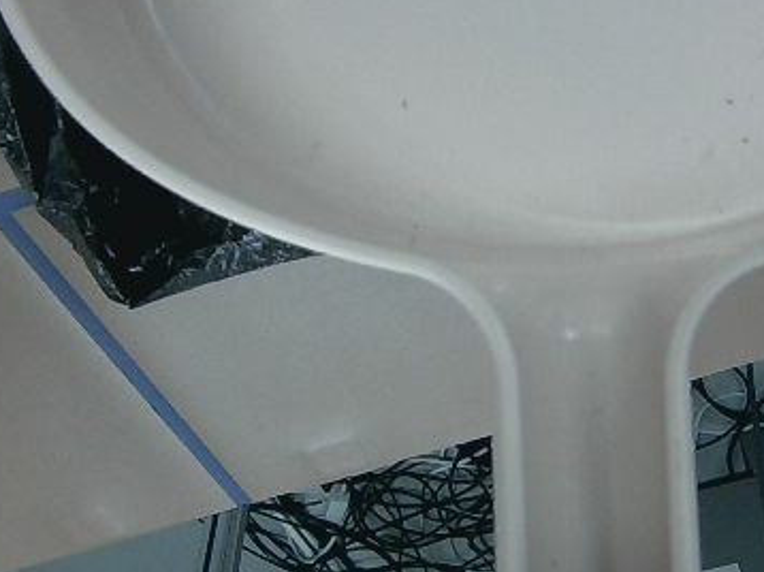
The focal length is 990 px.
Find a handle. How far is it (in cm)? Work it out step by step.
Location: (596, 530)
Edges: (497, 556), (697, 547)
Apparent size = sqrt((697 - 497)**2 + (556 - 547)**2) = 200 px
True size ~ 2.9 cm
Distance from the camera = focal length * true size / apparent size = 990 * 2.9 / 200 = 14.4 cm
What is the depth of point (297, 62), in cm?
20.5
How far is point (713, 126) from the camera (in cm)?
19.8
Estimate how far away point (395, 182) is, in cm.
20.1
